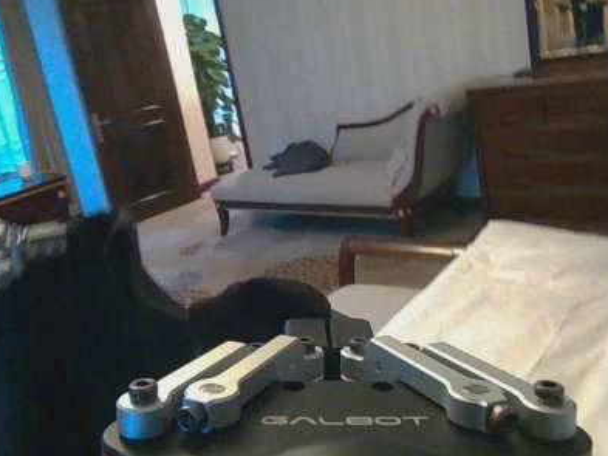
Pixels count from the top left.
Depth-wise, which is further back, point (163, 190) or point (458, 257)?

point (163, 190)

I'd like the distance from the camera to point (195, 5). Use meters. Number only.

4.93

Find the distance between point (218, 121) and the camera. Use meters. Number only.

6.12

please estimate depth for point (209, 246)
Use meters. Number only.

4.24

